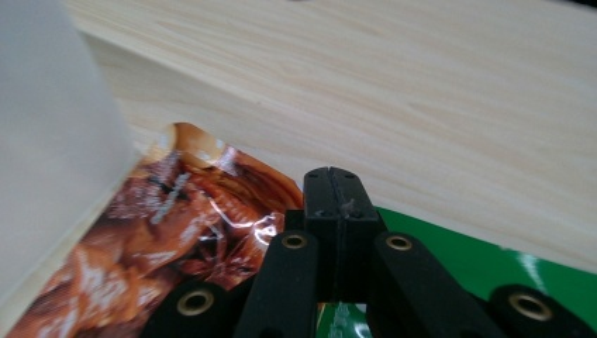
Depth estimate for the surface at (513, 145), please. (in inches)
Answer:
Along the camera's viewing axis, the surface at (513, 145) is 6.6 inches out.
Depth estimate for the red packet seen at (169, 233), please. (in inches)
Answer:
Along the camera's viewing axis, the red packet seen at (169, 233) is 4.9 inches out.
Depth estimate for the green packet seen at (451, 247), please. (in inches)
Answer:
Along the camera's viewing axis, the green packet seen at (451, 247) is 5.4 inches out.
